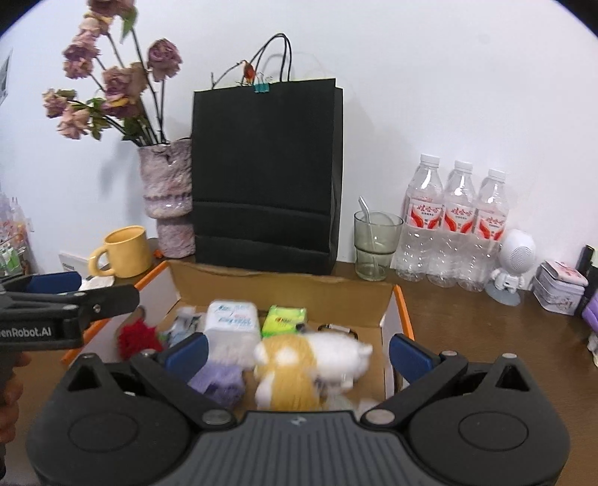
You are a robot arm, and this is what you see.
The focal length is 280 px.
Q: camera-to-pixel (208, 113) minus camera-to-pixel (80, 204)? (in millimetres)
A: -347 mm
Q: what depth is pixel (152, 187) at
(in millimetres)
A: 457 mm
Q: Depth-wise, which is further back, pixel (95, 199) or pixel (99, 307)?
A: Pixel (95, 199)
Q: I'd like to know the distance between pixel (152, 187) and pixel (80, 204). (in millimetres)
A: 573 mm
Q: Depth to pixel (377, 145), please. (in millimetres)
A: 438 mm
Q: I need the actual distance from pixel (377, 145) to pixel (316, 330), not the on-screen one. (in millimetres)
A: 326 mm
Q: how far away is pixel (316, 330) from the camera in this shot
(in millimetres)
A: 362 mm
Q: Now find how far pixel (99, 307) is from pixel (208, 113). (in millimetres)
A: 379 mm
